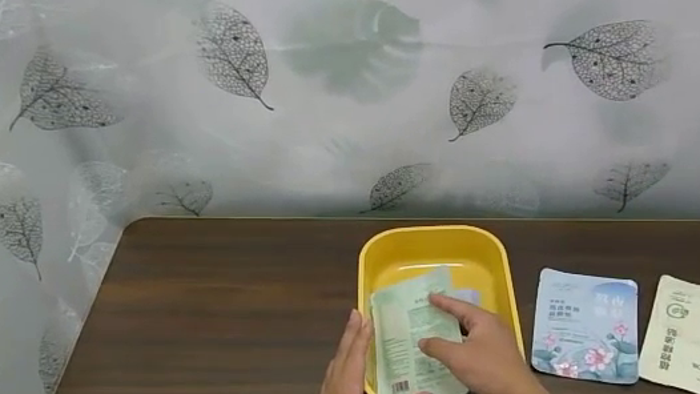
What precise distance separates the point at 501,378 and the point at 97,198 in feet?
1.81

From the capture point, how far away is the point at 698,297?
26.77 inches

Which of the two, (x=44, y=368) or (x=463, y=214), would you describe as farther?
(x=463, y=214)

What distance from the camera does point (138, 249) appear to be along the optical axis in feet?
2.78

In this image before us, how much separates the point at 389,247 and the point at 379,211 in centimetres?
20.1

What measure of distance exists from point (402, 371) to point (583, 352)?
0.659 ft

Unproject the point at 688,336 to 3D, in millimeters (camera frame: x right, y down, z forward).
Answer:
(370, 168, 642)

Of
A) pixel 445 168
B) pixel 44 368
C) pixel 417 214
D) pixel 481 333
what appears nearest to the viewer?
pixel 481 333

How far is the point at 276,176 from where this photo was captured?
83.9cm

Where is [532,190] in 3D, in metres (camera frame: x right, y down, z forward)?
(0.241, -0.010, 0.818)

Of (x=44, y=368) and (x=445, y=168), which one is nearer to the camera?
(x=44, y=368)

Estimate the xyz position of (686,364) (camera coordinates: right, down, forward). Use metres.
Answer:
(0.357, 0.196, 0.618)

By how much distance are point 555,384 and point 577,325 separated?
8.3 cm

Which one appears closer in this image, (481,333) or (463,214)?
(481,333)

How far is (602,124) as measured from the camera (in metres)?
0.73

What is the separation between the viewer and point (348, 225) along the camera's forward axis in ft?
2.95

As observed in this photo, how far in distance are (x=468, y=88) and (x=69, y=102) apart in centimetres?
42.3

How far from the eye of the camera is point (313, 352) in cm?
70.3

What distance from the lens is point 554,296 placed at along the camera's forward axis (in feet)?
2.31

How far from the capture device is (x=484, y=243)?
26.70 inches

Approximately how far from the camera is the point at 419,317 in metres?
0.65

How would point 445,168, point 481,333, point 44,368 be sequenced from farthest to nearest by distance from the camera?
point 445,168, point 44,368, point 481,333

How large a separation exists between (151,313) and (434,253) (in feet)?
1.14
